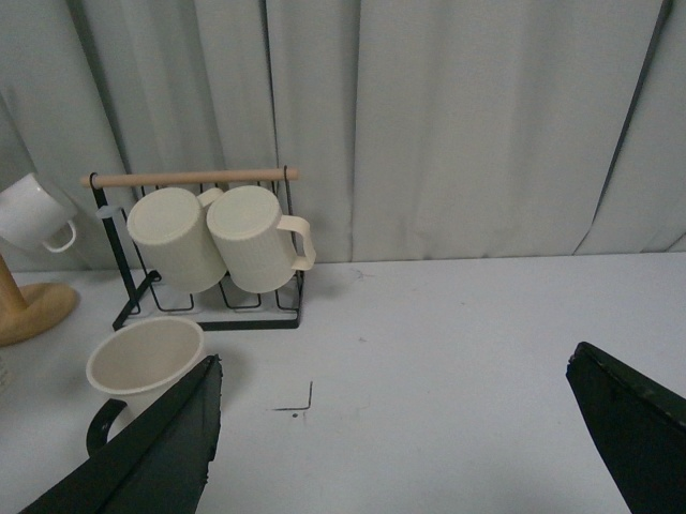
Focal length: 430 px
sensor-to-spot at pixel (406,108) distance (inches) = 19.7
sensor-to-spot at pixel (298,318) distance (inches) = 20.4
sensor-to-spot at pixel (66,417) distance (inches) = 16.3
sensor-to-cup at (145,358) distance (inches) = 15.9
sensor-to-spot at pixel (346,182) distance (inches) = 22.1
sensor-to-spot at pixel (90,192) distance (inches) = 22.0
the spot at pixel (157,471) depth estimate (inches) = 2.8
